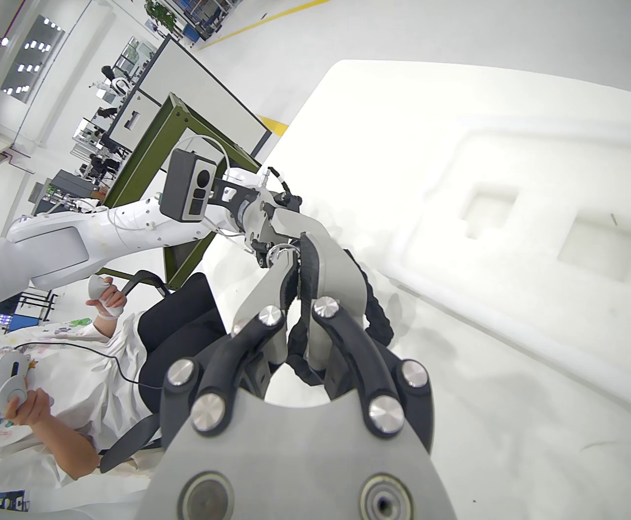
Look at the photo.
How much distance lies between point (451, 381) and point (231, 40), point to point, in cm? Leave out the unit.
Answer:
534.8
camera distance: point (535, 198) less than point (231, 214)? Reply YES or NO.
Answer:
YES
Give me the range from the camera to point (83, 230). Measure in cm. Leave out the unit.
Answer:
35.3
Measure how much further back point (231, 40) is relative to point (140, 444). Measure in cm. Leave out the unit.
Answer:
332.2
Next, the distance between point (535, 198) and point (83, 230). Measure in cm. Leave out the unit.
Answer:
57.3
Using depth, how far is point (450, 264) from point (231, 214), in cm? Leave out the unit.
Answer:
27.2
